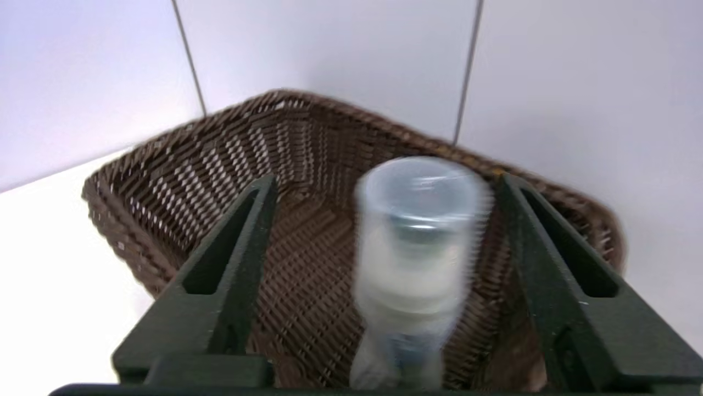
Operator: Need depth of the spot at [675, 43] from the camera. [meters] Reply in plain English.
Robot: It's about 0.165 meters away.
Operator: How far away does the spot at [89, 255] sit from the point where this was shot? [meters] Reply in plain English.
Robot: Around 0.340 meters.
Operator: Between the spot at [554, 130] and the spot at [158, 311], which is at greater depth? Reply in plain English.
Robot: The spot at [554, 130] is further away.
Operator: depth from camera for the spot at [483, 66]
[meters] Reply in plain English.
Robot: The spot at [483, 66] sits about 0.233 meters away.
